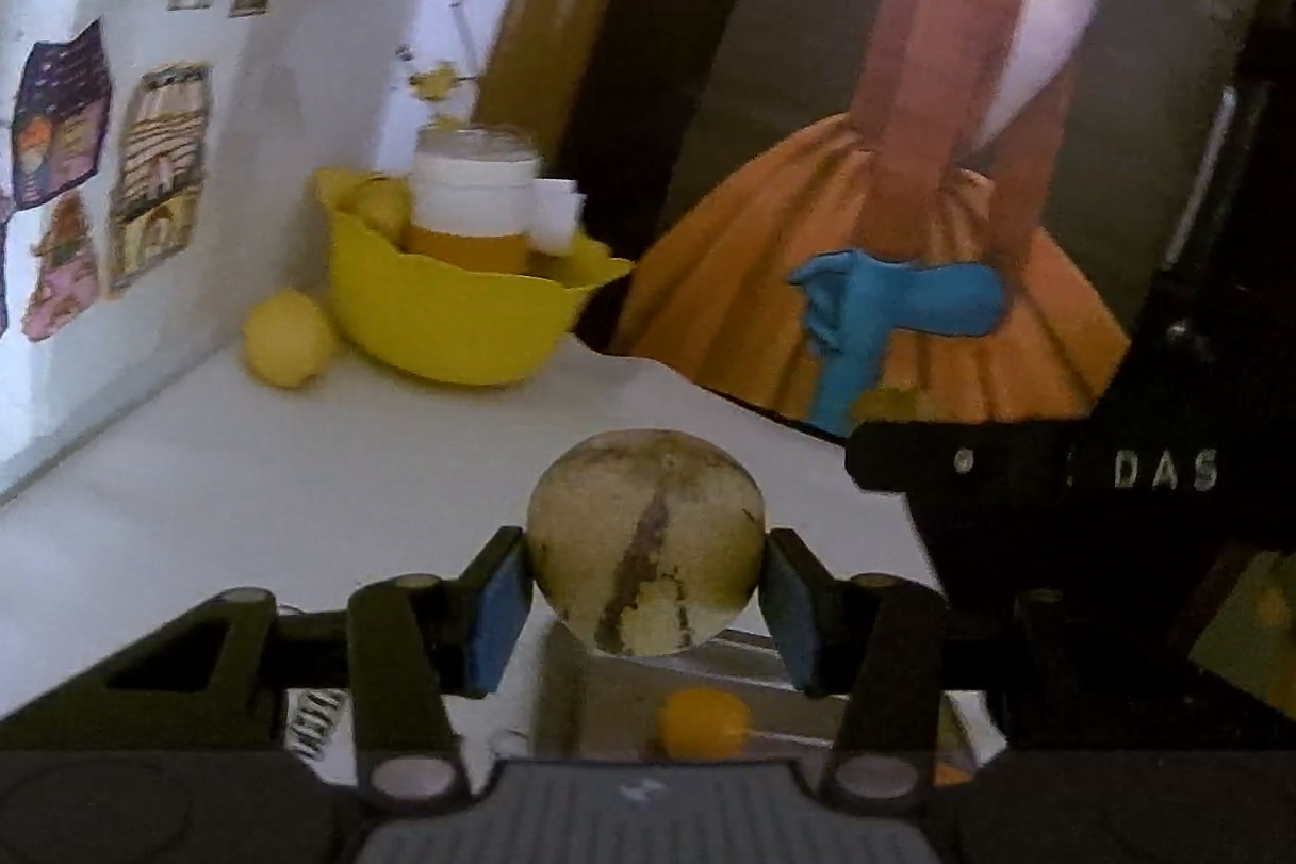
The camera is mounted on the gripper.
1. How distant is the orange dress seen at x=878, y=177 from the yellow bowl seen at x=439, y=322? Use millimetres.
538
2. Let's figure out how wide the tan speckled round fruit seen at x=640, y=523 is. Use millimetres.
45
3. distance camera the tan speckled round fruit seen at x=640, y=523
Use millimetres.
141
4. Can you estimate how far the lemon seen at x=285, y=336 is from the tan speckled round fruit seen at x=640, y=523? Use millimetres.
346
